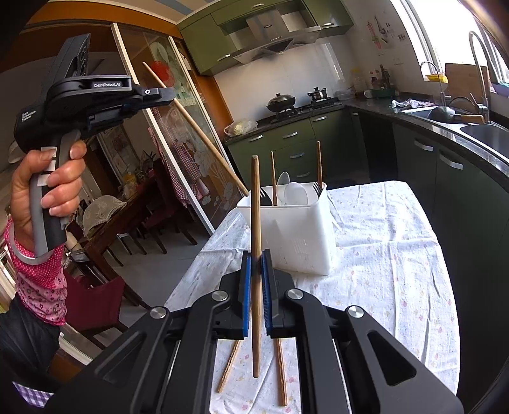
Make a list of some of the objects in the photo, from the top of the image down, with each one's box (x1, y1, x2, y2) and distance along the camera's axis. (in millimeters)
1. silver cooking pot: [307, 87, 327, 102]; 1693 mm
2. dark red chair: [143, 159, 198, 254]; 1827 mm
3. white plastic spoon: [284, 182, 308, 205]; 309 mm
4. white plastic container: [237, 183, 336, 275]; 290 mm
5. mesh food cover: [83, 195, 126, 236]; 1521 mm

